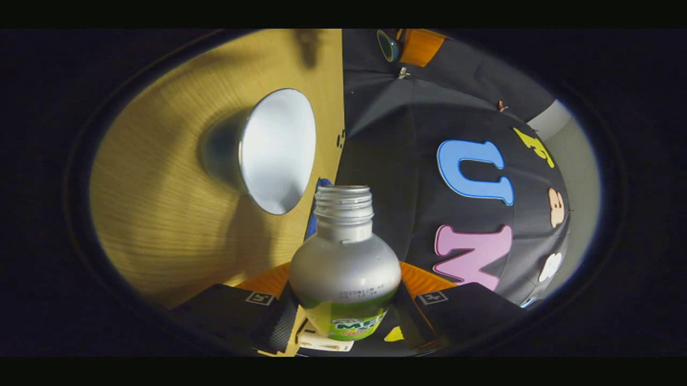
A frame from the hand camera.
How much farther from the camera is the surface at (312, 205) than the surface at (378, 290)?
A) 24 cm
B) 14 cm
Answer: A
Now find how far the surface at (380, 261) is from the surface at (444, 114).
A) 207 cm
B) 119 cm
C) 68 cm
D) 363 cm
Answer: C
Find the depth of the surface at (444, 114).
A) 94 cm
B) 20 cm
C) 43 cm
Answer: C
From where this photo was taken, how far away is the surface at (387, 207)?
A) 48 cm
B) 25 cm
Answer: A
